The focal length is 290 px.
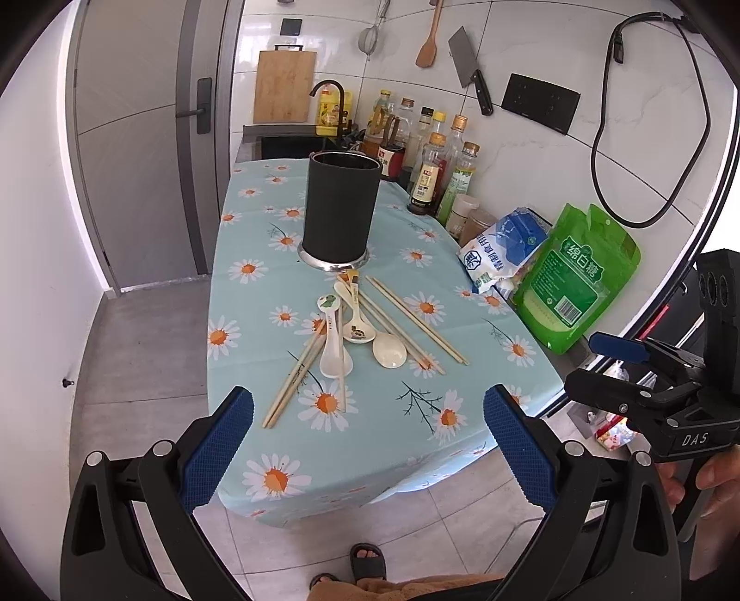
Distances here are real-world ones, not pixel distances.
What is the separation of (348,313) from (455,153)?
44.5 centimetres

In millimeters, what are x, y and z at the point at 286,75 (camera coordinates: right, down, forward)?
(-375, -1026, 899)

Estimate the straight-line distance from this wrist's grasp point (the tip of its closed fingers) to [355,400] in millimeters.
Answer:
180

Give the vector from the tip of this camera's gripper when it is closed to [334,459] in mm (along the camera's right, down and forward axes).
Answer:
(-35, 110, 117)

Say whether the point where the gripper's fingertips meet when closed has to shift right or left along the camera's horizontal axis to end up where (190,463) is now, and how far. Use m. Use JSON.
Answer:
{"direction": "left", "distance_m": 0.051}

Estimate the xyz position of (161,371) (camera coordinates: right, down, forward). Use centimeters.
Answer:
(-103.9, 30.9, 110.8)

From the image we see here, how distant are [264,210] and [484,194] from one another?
0.480 meters

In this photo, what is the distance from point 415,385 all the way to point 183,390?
1228mm

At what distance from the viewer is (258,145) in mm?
914

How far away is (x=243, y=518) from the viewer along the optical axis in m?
0.784

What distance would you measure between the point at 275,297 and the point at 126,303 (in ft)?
5.582

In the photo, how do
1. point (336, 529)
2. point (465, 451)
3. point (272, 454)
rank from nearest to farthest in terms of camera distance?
point (272, 454)
point (465, 451)
point (336, 529)

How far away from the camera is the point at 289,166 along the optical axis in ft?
2.518

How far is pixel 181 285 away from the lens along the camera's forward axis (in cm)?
151.3

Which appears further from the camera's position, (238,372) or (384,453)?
(238,372)

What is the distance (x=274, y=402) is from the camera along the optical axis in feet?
0.899

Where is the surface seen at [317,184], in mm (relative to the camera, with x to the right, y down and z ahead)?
(-75, -170, 360)

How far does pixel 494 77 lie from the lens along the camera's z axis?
1.413 ft

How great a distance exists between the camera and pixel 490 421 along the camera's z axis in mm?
104

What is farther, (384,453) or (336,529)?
(336,529)

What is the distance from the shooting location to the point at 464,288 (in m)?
0.477

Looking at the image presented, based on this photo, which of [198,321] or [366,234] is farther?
[198,321]

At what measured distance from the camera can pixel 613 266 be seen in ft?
0.986

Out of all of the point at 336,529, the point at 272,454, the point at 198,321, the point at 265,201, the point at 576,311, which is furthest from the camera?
the point at 198,321

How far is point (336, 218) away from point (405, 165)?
0.462 m

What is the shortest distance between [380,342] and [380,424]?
102 mm

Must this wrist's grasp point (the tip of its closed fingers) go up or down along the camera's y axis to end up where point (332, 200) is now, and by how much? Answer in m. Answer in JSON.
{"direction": "up", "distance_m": 0.182}
